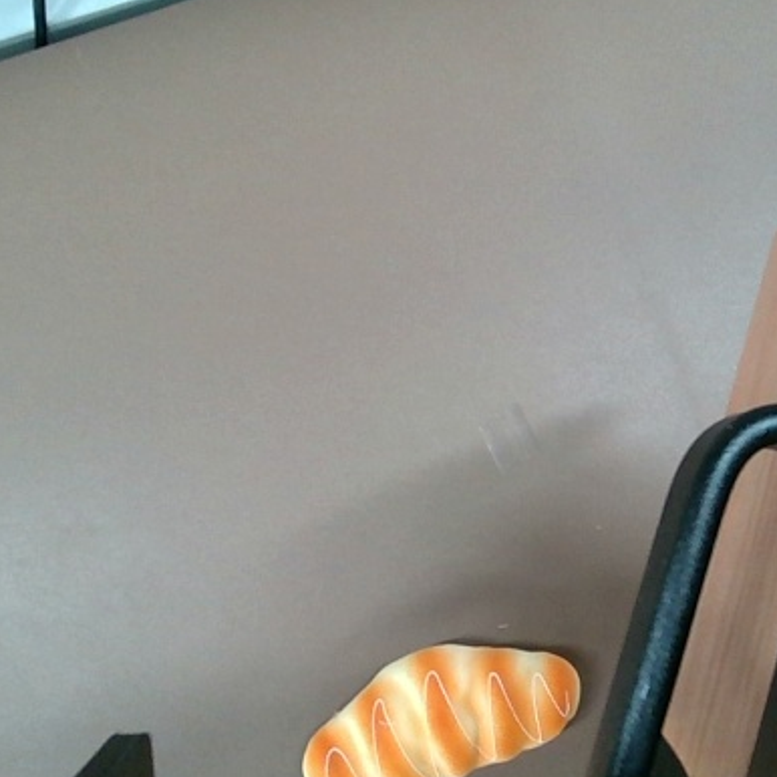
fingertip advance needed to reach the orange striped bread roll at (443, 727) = 0.180m.
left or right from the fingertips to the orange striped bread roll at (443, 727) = Right.
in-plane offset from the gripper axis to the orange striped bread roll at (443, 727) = 0.016m right, 0.103m down.
